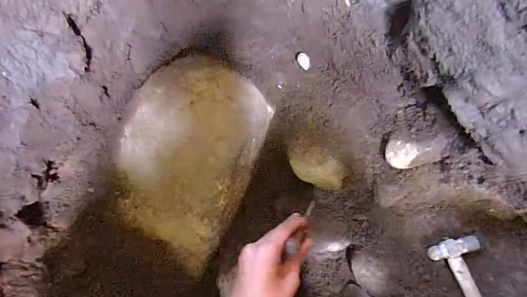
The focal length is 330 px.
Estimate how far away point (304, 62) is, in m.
0.591
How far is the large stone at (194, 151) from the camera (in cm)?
55.8
